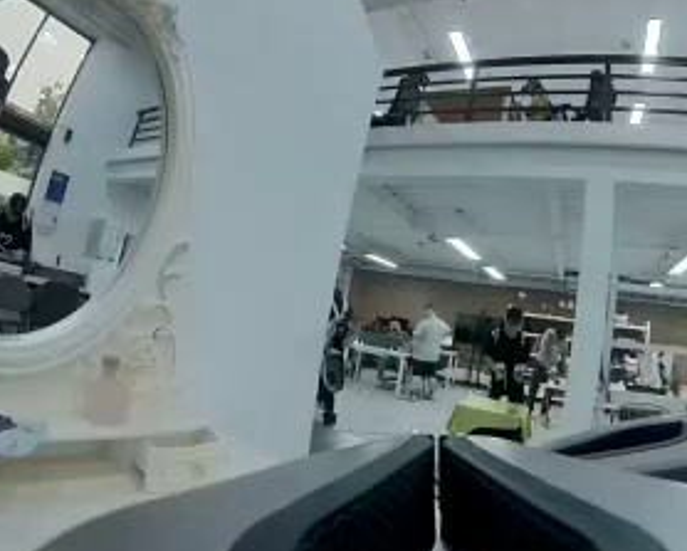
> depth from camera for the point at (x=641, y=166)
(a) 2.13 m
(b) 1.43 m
(a) 2.13 m
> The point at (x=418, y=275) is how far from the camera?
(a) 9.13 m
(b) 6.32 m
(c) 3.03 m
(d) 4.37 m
(b) 6.32 m
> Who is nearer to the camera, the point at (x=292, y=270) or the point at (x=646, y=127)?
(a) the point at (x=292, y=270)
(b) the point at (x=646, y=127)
(a) the point at (x=292, y=270)
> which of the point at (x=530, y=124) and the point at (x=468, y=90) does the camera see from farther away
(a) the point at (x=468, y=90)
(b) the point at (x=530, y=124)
(a) the point at (x=468, y=90)
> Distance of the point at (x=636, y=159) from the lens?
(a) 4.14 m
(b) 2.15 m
(b) 2.15 m
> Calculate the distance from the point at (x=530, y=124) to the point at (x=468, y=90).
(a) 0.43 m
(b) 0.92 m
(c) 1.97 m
(b) 0.92 m
